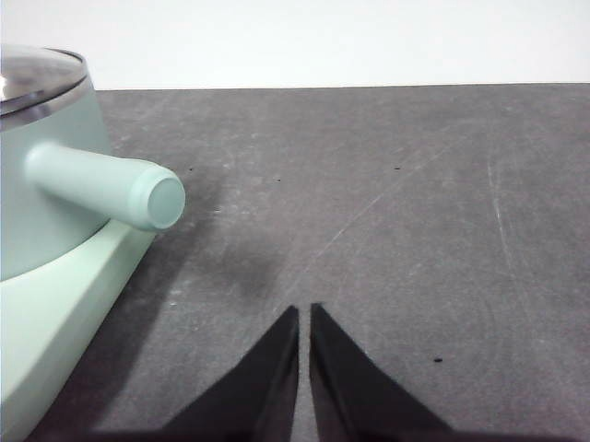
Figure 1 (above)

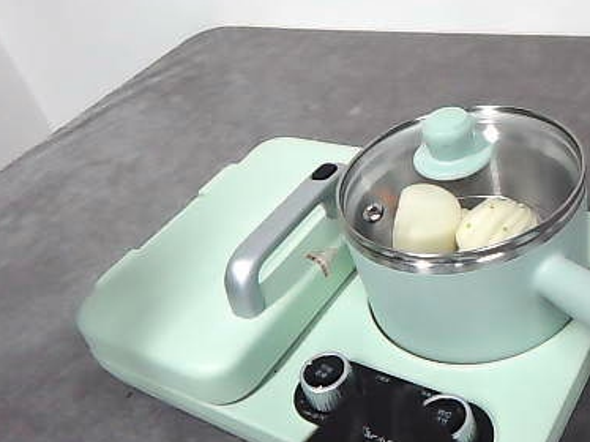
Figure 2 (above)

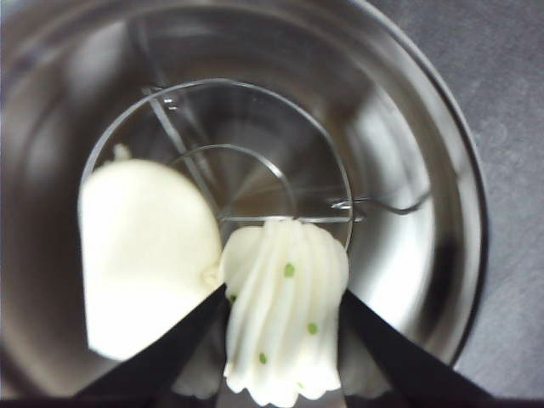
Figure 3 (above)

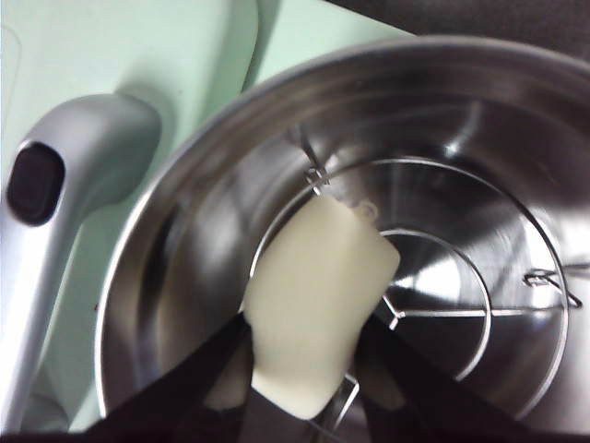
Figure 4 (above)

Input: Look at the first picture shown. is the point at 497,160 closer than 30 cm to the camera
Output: No
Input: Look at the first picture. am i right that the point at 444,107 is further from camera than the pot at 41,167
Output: Yes
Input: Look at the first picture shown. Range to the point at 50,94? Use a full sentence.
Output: Looking through the camera, the point at 50,94 is about 22.1 cm away.
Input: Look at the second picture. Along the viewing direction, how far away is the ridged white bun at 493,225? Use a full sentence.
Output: The distance from the camera to the ridged white bun at 493,225 is 41.6 cm.
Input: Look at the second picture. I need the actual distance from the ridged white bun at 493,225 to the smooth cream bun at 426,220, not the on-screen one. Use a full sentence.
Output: The distance of the ridged white bun at 493,225 from the smooth cream bun at 426,220 is about 4.3 cm.
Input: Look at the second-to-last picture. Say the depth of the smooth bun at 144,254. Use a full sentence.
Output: By my estimate, the smooth bun at 144,254 is 17.1 cm from the camera.
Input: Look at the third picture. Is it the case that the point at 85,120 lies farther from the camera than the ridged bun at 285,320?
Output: Yes
